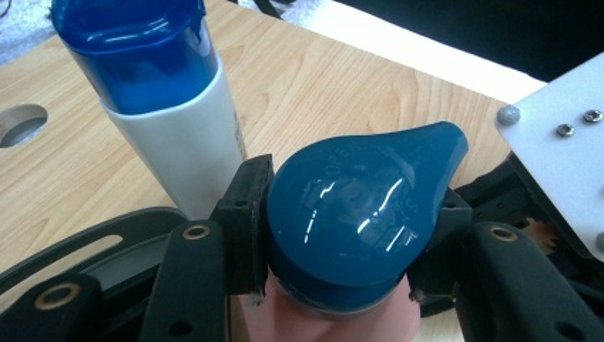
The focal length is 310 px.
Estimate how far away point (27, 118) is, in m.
0.282
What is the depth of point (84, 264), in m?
0.192
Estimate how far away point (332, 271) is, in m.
0.071
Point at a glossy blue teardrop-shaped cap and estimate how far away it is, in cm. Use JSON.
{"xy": [358, 190], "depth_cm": 7.5}
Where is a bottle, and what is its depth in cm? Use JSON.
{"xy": [137, 42], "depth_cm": 6.7}
